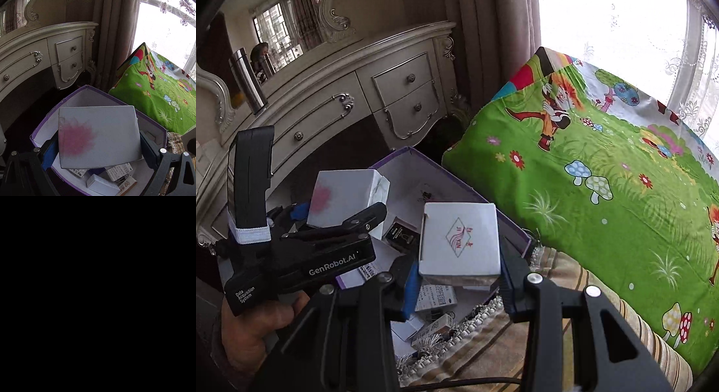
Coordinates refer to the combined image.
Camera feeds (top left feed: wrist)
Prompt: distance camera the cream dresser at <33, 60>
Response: Approx. 0.307 metres

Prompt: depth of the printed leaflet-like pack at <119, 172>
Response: Approx. 0.191 metres

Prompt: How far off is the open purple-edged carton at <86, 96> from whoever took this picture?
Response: Approx. 0.329 metres

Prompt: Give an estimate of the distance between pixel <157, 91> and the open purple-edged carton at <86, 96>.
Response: Approx. 0.287 metres

